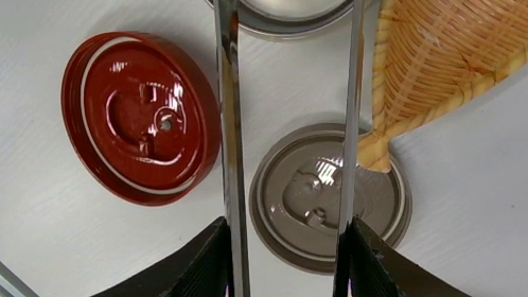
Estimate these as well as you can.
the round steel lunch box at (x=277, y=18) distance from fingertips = 15.9cm.
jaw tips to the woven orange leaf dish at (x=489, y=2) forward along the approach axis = 15.3cm.
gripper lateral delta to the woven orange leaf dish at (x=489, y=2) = Right by 11.9cm.
